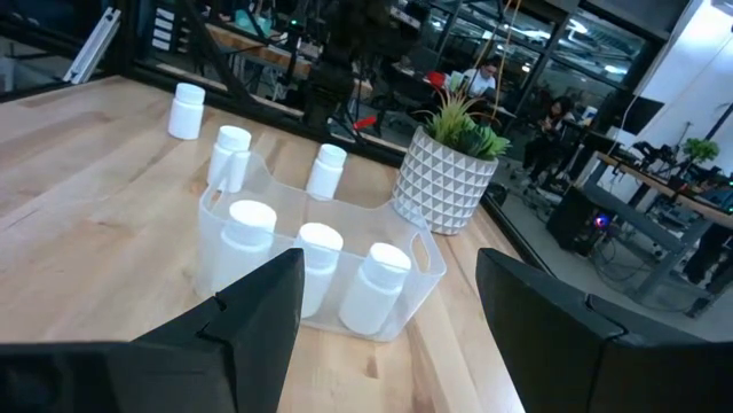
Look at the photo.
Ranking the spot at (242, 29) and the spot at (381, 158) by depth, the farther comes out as the spot at (242, 29).
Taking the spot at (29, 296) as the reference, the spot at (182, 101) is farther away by 26 cm.
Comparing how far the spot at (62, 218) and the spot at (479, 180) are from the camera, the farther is the spot at (479, 180).
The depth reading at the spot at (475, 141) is 51 cm.
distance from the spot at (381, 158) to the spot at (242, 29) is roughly 124 cm
